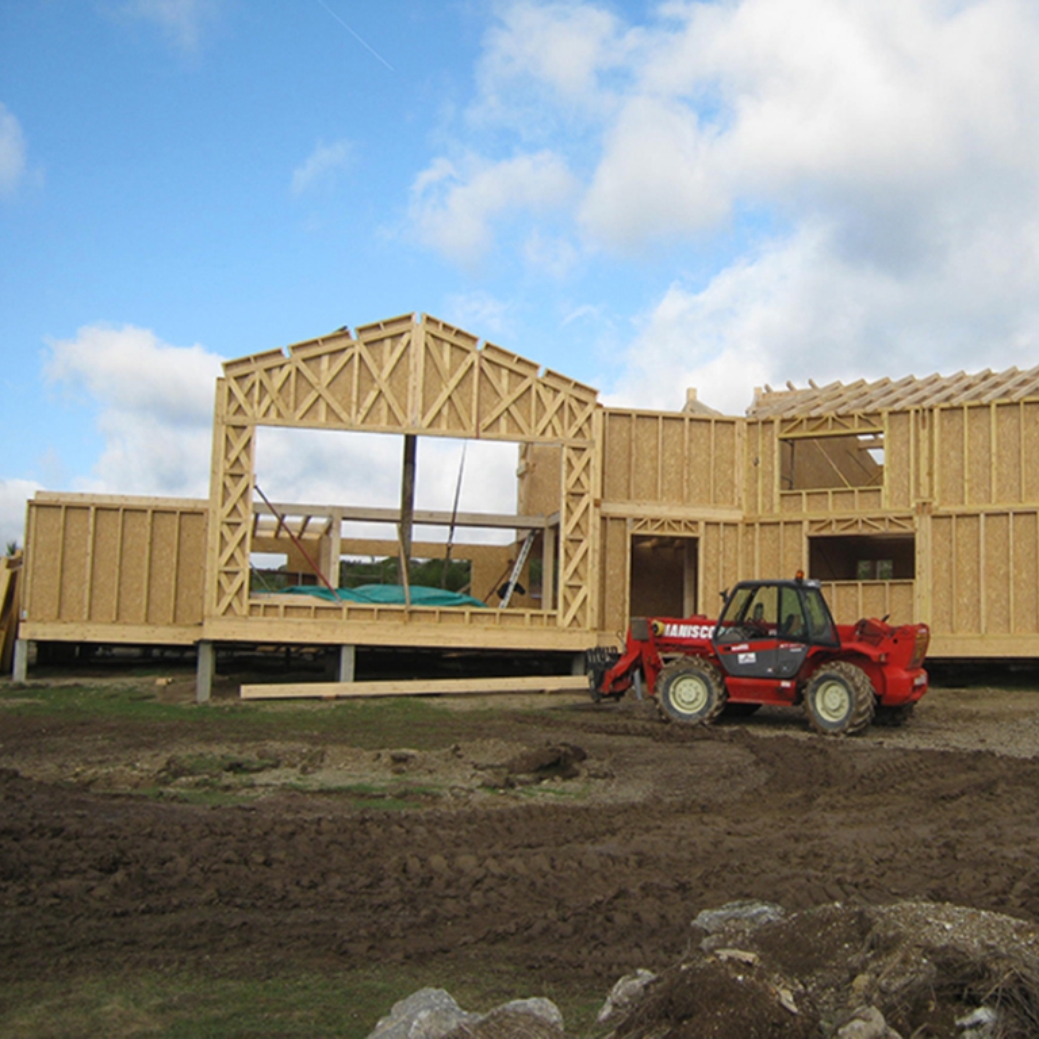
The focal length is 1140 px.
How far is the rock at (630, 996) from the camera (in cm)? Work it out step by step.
Endpoints: (646, 969), (599, 1023)
True size ≈ 29.8 cm
Apparent size = sqrt((646 - 599)^2 + (1023 - 969)^2) = 72 px
Distance from the camera = focal length * true size / apparent size = 1140 * 29.8 / 72 = 471.8 cm
